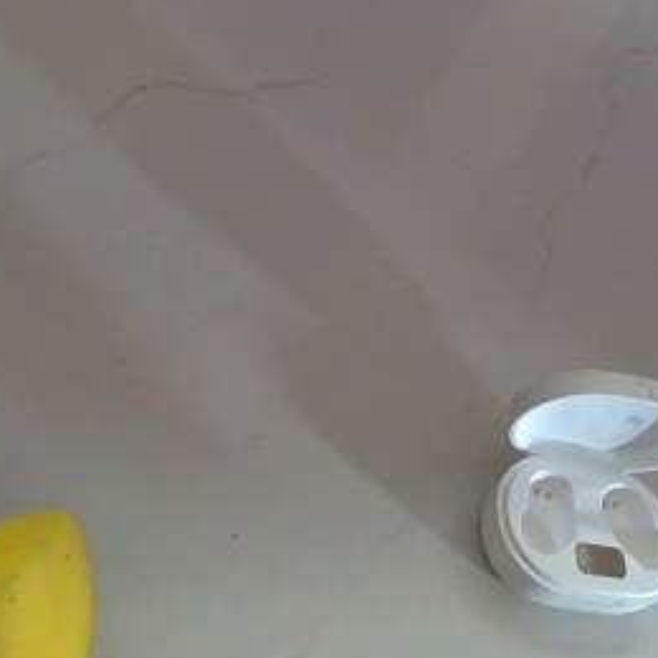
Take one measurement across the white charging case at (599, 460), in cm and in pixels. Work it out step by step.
Actual size ≈ 6.4 cm
Endpoints: (567, 609), (618, 376)
Size in pixels = √((618 − 567)² + (609 − 376)²) = 239 px
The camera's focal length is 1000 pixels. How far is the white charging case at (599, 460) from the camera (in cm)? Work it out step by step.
Depth = focal length × actual size ÷ size in pixels = 1000 × 6.4 ÷ 239 = 26.8 cm
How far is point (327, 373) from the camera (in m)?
0.295
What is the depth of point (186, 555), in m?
0.245
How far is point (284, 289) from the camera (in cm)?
30.8
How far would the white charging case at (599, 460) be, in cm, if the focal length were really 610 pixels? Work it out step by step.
Depth = focal length × actual size ÷ size in pixels = 610 × 6.4 ÷ 239 = 16.3 cm
